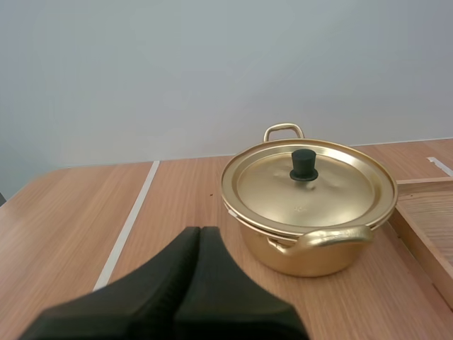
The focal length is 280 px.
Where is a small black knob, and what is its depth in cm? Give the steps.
Pixel: (304, 165)
Edges: (304, 149), (304, 181)
Size in the image = 181 - 149 = 32 px
True size ~ 3.2 cm
Distance = focal length * true size / size in the image = 280 * 3.2 / 32 = 28.0 cm
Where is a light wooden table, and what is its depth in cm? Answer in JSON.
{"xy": [64, 213], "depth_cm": 38.5}
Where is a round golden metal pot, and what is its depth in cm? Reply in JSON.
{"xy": [311, 244], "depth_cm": 19.3}
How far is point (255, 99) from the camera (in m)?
0.438
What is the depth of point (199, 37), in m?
0.387
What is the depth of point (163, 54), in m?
0.400
